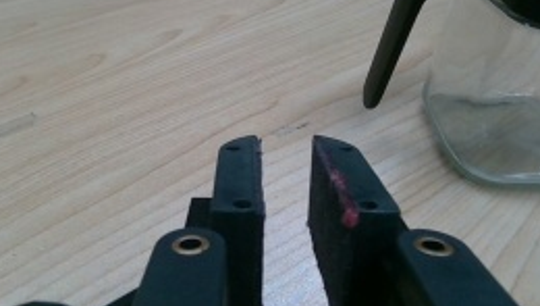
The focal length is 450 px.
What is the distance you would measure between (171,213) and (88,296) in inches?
1.60

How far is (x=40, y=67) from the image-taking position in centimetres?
23.4

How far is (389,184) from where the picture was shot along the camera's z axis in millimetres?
181

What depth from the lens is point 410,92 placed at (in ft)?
0.761

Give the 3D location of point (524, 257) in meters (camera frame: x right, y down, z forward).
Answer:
(0.086, 0.035, 0.158)

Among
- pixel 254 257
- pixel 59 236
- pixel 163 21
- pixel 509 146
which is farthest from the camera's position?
pixel 163 21

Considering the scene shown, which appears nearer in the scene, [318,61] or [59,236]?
[59,236]

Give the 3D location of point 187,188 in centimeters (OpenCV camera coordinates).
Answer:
(-3.2, 1.4, 17.4)

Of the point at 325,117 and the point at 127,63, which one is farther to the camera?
the point at 127,63

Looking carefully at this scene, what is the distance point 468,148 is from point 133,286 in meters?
0.149

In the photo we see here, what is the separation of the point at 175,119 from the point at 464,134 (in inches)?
5.14

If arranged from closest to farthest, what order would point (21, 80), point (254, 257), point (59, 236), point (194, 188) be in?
point (254, 257), point (59, 236), point (194, 188), point (21, 80)

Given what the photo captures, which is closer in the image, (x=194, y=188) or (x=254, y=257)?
(x=254, y=257)

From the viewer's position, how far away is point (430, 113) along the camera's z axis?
0.219 metres

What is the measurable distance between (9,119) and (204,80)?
94 millimetres

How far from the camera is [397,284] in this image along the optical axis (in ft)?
0.227

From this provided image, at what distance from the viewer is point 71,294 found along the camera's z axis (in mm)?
136

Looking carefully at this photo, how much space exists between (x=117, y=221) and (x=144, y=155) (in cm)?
3.6

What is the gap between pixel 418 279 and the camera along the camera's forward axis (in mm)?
62

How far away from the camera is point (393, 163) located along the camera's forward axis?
0.625ft

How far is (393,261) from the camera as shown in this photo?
0.235ft

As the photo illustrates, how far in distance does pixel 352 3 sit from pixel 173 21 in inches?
4.88

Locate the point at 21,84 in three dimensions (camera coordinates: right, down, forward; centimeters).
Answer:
(-12.7, -3.5, 22.2)
